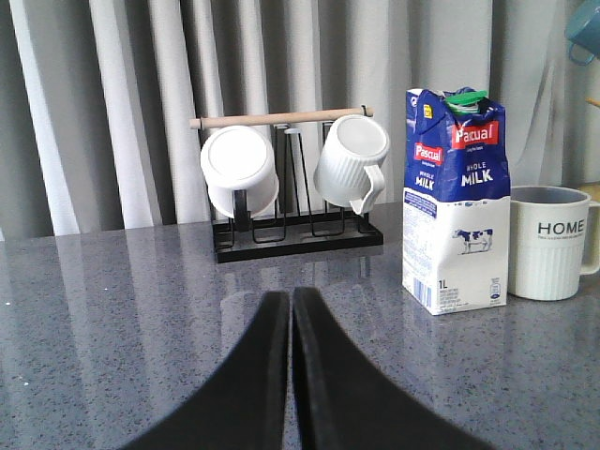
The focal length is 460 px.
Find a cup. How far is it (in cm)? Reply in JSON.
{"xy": [548, 215], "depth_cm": 41.9}
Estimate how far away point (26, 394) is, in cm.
35.2
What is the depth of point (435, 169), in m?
0.412
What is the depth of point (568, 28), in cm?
71.3
